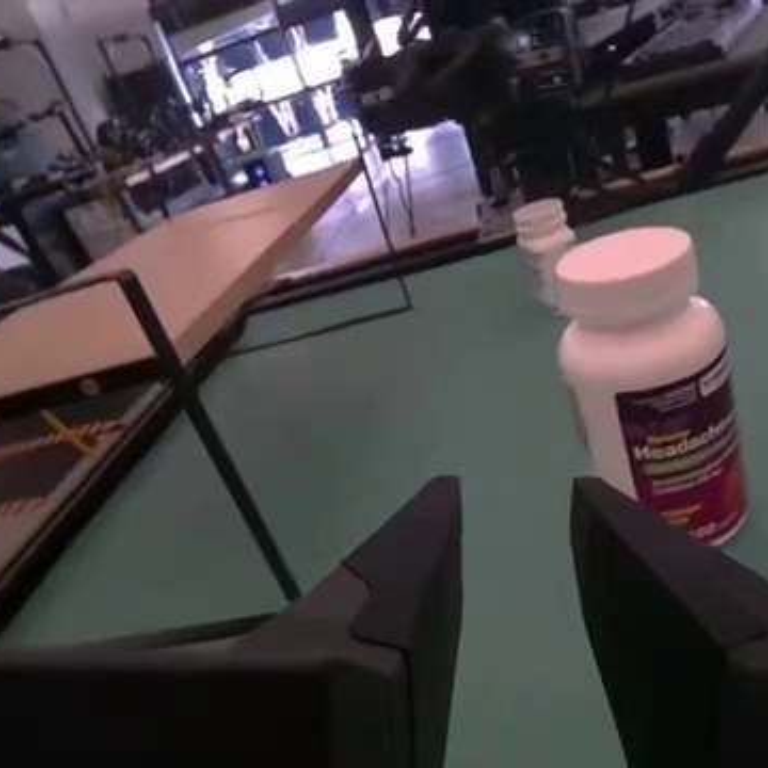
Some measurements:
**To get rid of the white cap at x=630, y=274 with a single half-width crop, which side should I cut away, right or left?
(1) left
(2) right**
2

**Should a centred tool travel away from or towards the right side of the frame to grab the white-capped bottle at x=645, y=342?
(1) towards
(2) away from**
1

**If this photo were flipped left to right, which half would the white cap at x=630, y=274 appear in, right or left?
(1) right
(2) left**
2

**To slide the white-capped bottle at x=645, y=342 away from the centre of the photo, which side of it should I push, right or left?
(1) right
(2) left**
2

